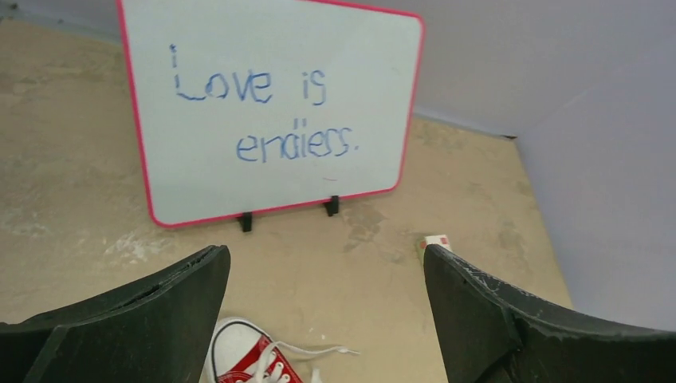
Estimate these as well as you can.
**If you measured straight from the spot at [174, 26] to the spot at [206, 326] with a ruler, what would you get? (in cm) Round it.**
37

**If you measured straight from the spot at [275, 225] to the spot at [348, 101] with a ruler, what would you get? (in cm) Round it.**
23

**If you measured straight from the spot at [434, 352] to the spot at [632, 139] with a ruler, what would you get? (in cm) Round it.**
63

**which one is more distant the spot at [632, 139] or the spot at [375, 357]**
spot at [632, 139]

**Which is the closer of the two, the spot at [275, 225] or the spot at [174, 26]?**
spot at [174, 26]

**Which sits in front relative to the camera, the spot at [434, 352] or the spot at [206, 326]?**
spot at [206, 326]

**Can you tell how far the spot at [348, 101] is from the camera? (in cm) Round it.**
52

